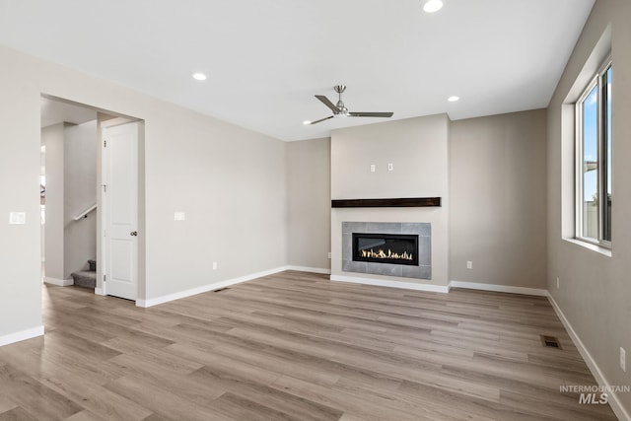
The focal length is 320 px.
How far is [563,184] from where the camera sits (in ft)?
11.6

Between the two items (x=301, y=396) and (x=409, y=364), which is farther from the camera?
(x=409, y=364)

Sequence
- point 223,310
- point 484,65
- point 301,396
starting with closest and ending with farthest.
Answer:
point 301,396, point 484,65, point 223,310

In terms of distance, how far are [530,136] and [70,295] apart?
706 cm

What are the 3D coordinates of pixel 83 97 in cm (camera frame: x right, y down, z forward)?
(-247, -121, 345)

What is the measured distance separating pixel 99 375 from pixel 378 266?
402 cm

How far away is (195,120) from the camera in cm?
478

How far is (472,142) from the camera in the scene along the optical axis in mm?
5160

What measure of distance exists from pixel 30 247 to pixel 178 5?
263 cm

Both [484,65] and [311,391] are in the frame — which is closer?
[311,391]

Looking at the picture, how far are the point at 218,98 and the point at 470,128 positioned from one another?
3865mm

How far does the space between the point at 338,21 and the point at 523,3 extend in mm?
1333

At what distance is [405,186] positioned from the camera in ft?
17.0

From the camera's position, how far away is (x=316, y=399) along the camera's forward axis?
205 cm

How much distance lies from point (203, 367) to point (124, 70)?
306 cm

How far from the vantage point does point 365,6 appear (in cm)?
237

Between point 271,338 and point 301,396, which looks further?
point 271,338

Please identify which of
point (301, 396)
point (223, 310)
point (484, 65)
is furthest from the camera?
point (223, 310)

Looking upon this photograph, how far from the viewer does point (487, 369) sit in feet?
7.98

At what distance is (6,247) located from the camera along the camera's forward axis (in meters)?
2.93

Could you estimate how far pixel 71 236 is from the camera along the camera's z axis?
538cm

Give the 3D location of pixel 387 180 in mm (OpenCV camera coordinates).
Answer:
(1195, -488, 5348)

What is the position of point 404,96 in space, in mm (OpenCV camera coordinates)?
(1145, -1467, 4160)
